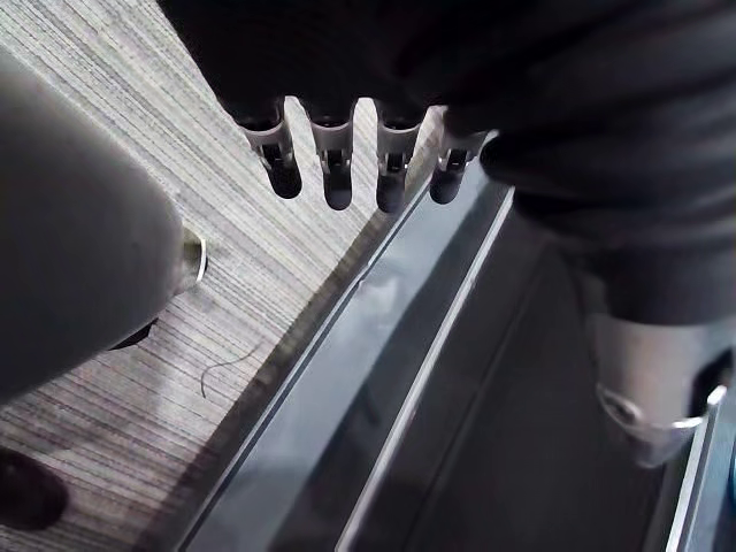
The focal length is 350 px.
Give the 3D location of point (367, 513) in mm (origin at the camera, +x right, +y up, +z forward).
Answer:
(-16, -339, 525)

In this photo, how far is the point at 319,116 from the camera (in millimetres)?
106

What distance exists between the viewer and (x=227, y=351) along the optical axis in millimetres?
545

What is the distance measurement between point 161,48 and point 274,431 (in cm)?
54.7

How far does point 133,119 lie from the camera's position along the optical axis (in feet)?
1.55

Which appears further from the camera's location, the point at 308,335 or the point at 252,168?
the point at 252,168

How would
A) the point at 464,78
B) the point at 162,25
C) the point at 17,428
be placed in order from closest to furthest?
1. the point at 464,78
2. the point at 17,428
3. the point at 162,25

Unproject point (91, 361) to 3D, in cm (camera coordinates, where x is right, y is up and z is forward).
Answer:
(-37.2, -9.6, 45.3)

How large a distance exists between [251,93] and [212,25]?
19 millimetres

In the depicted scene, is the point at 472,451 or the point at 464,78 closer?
the point at 464,78

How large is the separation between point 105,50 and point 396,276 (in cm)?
49.6

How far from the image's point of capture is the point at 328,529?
49.1 centimetres

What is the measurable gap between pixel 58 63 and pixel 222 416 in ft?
1.70

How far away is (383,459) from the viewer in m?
0.54

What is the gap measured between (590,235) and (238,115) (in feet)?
0.30

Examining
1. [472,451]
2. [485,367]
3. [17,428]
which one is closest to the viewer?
[17,428]

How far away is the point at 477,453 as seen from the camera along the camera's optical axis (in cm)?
60.7

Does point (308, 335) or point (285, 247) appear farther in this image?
point (285, 247)

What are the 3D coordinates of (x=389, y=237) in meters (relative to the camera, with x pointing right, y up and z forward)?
(0.017, 0.078, 0.548)

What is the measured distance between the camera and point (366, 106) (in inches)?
26.19

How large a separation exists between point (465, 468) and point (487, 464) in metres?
0.04

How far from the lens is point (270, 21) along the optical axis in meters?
0.06

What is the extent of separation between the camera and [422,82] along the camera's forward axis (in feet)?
0.22
